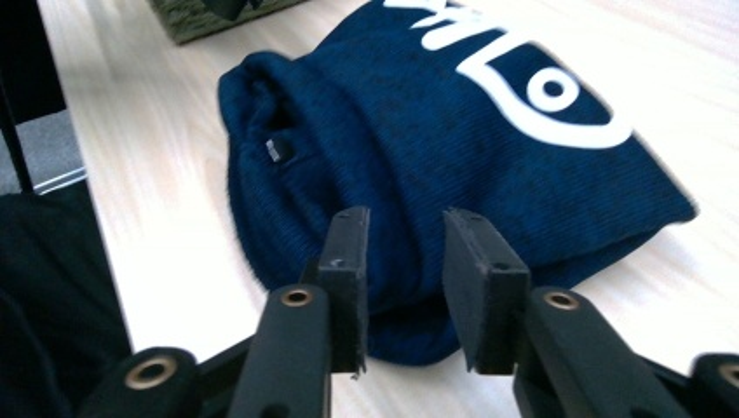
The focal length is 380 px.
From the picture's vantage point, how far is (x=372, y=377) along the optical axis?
0.16m

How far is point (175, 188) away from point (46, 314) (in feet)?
0.51

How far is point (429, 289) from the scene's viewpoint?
0.12 metres

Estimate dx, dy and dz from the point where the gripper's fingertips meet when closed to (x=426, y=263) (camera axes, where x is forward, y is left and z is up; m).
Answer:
(0.008, -0.009, -0.011)

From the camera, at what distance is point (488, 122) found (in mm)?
155

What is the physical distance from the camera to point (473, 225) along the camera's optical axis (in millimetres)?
91

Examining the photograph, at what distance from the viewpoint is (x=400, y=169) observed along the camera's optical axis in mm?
129

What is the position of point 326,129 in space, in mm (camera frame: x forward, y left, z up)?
(149, 16, 31)

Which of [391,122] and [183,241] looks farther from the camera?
[183,241]

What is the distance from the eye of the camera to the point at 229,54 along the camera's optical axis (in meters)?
0.30

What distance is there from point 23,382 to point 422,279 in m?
0.26

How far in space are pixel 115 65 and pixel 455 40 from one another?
11.30 inches

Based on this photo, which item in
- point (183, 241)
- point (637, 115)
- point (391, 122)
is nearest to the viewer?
point (391, 122)

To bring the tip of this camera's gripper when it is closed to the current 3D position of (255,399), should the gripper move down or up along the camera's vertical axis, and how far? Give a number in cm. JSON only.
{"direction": "down", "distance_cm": 1.8}

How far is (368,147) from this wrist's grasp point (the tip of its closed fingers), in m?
0.04

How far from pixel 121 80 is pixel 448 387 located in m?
0.32

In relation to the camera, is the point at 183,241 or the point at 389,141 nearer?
the point at 389,141

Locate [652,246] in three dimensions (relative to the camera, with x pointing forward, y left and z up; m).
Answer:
(0.181, -0.137, -0.018)

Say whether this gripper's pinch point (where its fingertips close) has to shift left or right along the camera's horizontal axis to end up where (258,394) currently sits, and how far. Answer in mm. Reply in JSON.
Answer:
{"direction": "left", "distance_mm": 23}

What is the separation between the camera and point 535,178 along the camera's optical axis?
0.491 ft

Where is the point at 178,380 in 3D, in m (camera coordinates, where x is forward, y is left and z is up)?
(0.053, 0.027, -0.024)

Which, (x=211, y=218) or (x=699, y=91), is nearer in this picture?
(x=211, y=218)

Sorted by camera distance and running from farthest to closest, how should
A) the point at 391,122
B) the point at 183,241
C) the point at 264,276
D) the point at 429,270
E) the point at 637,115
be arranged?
the point at 637,115 → the point at 183,241 → the point at 264,276 → the point at 391,122 → the point at 429,270

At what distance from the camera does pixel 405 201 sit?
125mm

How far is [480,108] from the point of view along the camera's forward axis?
15.6cm

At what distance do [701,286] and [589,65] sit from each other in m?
0.17

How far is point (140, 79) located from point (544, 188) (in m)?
0.30
